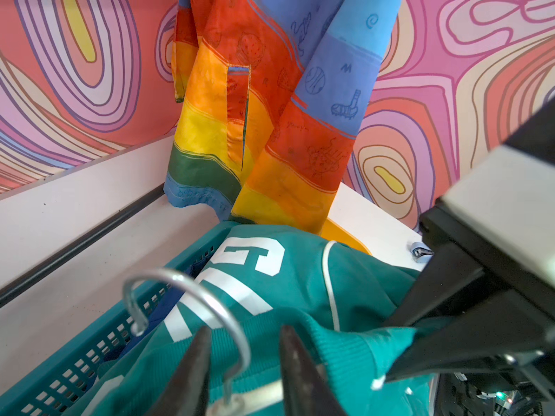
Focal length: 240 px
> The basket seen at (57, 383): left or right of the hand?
left
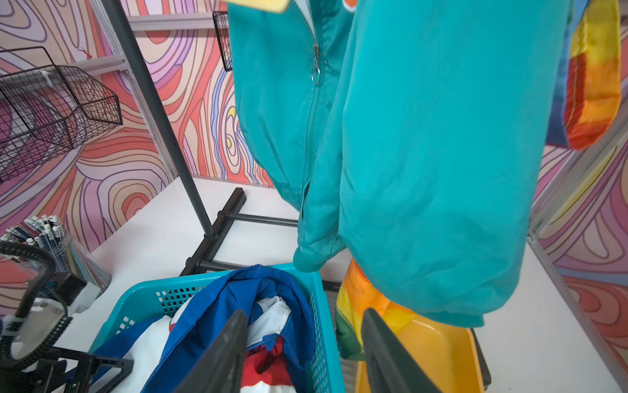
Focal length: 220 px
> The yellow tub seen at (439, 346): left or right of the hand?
right
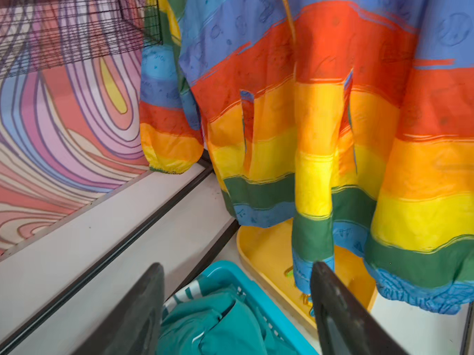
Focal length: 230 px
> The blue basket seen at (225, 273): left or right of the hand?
left
